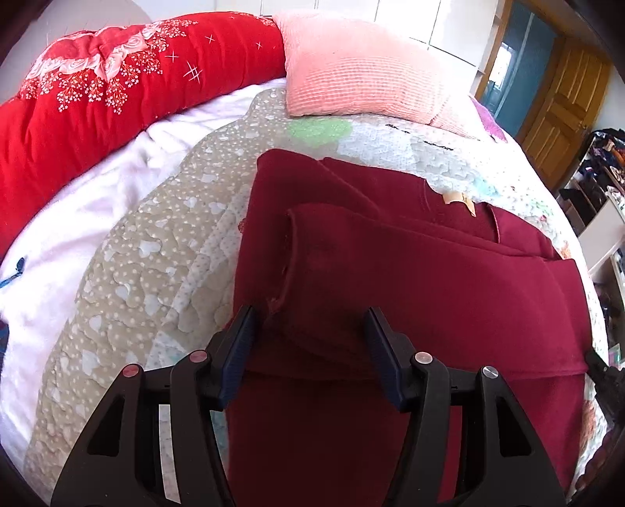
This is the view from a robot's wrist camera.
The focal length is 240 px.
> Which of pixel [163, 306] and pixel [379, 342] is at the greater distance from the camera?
Pixel [163, 306]
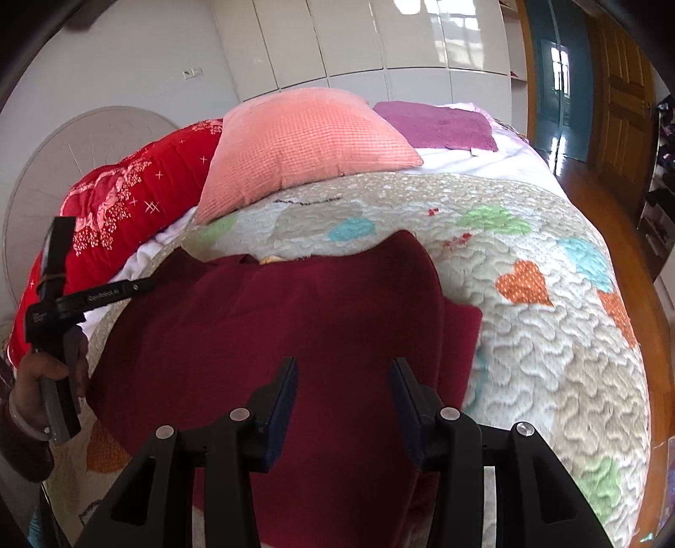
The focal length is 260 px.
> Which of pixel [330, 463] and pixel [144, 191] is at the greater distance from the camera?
Pixel [144, 191]
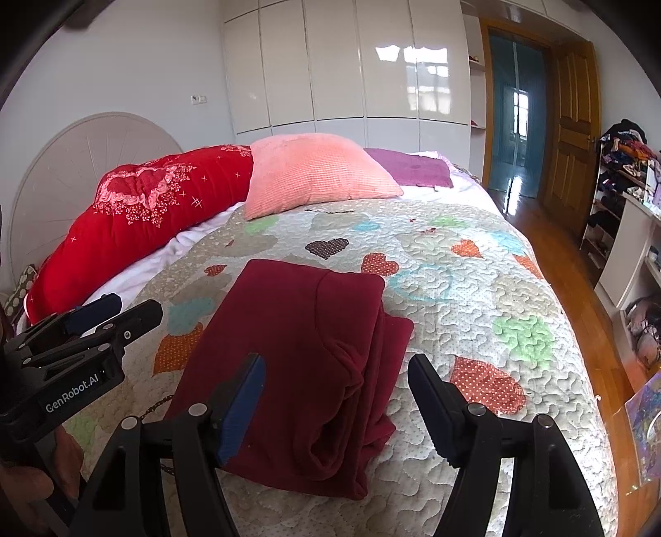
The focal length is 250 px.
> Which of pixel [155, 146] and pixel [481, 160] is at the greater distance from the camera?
Pixel [481, 160]
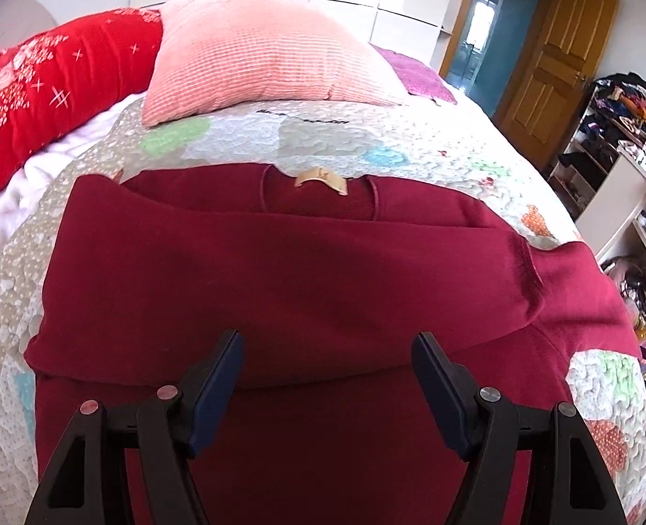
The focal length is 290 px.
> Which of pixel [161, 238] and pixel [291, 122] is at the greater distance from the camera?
Pixel [291, 122]
